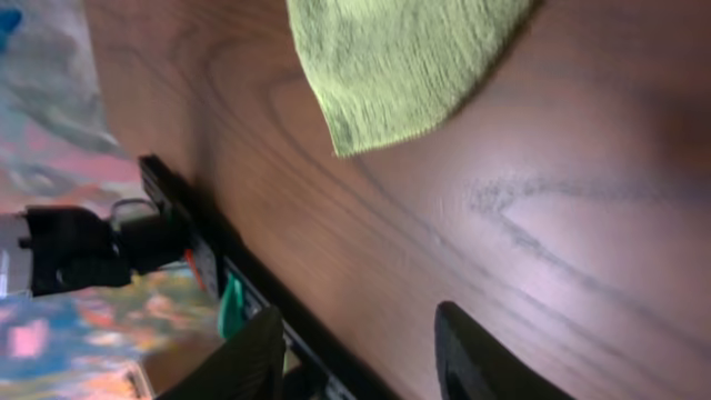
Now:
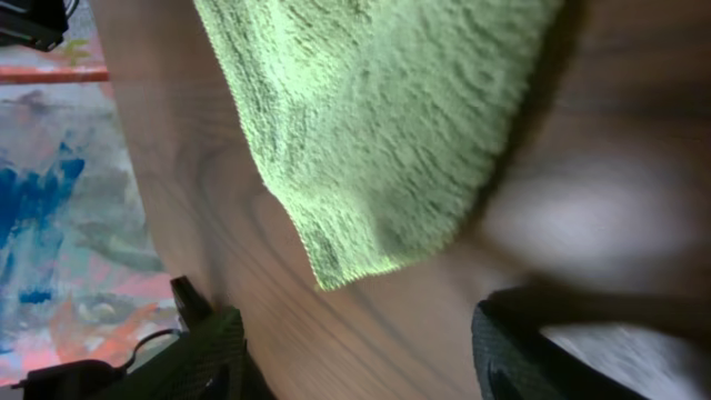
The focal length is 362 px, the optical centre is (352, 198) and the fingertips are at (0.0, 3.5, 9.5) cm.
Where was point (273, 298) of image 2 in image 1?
[274, 170]
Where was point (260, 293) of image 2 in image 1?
[258, 167]
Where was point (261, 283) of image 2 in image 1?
[263, 159]
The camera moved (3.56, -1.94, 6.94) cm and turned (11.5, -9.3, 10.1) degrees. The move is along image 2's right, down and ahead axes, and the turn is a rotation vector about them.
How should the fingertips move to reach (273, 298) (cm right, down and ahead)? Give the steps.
Same point in image 1: (274, 170)
Lens distortion: small
Without the rotation = (274, 170) rotated by (-11.5, 9.3, -10.1) degrees = (336, 251)
Parallax in x = 336 - 273 = 63 px
Pixels from centre = 336 - 352 = -16 px
Depth = (focal length * move right - pixels from centre * move ahead) / parallax = (362 * 3.56 - (-16) * 6.94) / 63 = (1288.72 - (-111.04)) / 63 = 1399.76 / 63 = 22.2 cm
Right of the camera = (x - centre x) * depth / focal length = (273 - 352) * 22.2 / 362 = -4.8 cm
Down from the camera = (y - centre y) * depth / focal length = (298 - 198) * 22.2 / 362 = 6.1 cm
From the fingertips = (right, down, depth) - fingertips = (-4.8, 6.1, 22.2) - (0.0, 3.5, 9.5) = (-4.8, 2.6, 12.7) cm
If I closed now, would that point be between the fingertips? no
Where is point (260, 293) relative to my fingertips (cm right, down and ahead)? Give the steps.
Same point in image 1: (258, 167)
Lens distortion: small
Without the rotation = (258, 167) rotated by (-11.5, 9.3, -10.1) degrees = (321, 251)
Parallax in x = 321 - 260 = 61 px
Pixels from centre = 321 - 352 = -31 px
Depth = (focal length * move right - pixels from centre * move ahead) / parallax = (362 * 3.56 - (-31) * 6.94) / 61 = (1288.72 - (-215.14)) / 61 = 1503.86 / 61 = 24.7 cm
Right of the camera = (x - centre x) * depth / focal length = (260 - 352) * 24.7 / 362 = -6.3 cm
Down from the camera = (y - centre y) * depth / focal length = (293 - 198) * 24.7 / 362 = 6.5 cm
From the fingertips = (right, down, depth) - fingertips = (-6.3, 6.5, 24.7) - (0.0, 3.5, 9.5) = (-6.3, 3.0, 15.2) cm
If I closed now, would that point be between the fingertips? no
